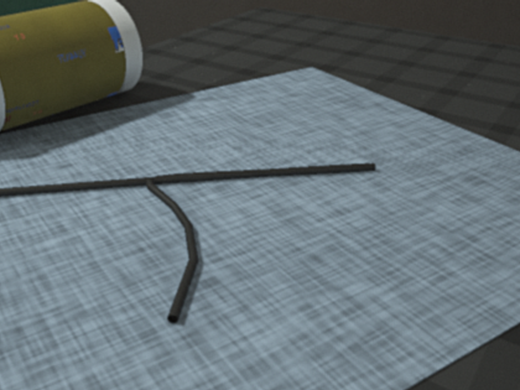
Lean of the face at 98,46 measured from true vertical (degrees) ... 22
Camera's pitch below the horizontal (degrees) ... 30
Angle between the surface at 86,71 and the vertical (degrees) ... 1
